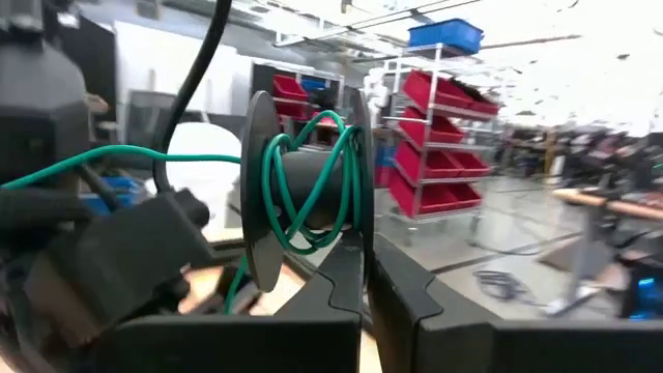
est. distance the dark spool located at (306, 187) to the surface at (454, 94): 331cm
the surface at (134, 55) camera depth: 364cm
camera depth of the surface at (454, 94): 311cm
